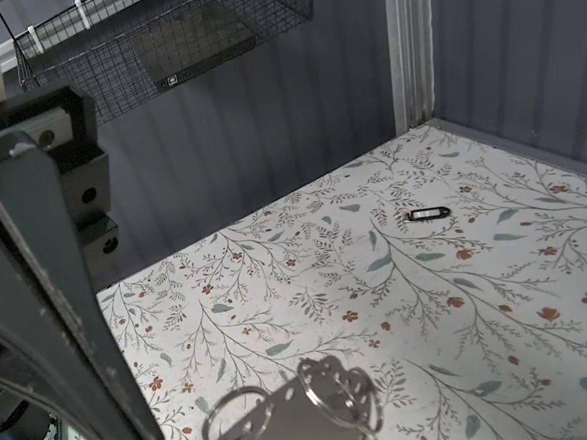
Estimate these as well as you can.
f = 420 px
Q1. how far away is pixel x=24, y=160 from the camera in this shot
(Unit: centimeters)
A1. 9.8cm.

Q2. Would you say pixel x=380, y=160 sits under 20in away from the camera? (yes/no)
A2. No.

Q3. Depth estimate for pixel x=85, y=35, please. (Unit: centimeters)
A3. 55.7cm.

